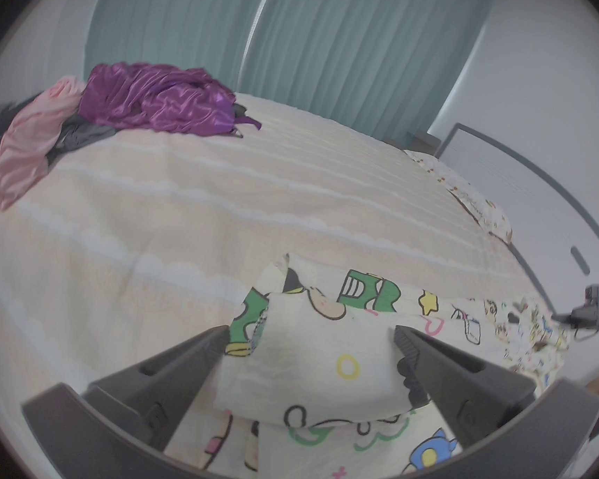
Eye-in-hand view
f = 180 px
Operator: In terms of distance from the camera, does the surface at (396, 223) exceed the surface at (196, 219)? (yes/no)
Robot: Yes
Operator: What distance is the surface at (288, 149) from the camera at, in centimetres?
Robot: 30.7 cm
Operator: How far is the surface at (201, 311) from the surface at (396, 223), in centimetres?
Robot: 24.4 cm
Operator: Find the depth of the surface at (384, 291). I need it in centimetres.
Robot: 11.6 cm
Operator: the surface at (458, 122) further from lens than the surface at (201, 311)
(yes/no)
Robot: Yes
Operator: Find the distance between the surface at (235, 133) and the camera. I need it in centimetres.
Robot: 29.0 cm
